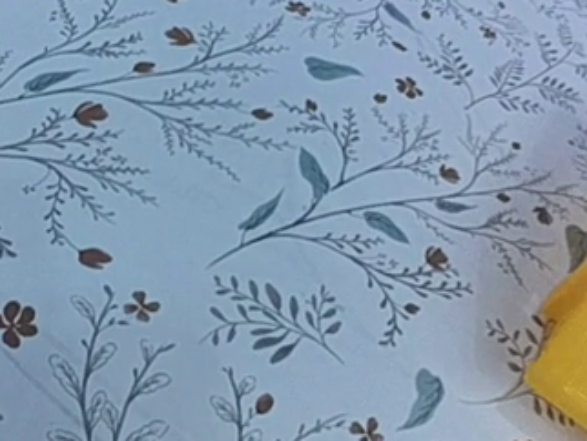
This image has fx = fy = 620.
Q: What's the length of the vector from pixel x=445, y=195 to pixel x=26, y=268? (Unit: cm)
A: 19.1 cm
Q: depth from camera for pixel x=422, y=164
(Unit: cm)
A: 30.0 cm
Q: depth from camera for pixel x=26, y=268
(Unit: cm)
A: 21.1 cm
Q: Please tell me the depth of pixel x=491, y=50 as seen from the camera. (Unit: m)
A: 0.384 m
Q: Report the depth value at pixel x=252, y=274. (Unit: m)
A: 0.238 m
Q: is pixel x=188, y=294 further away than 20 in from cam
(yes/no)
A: no
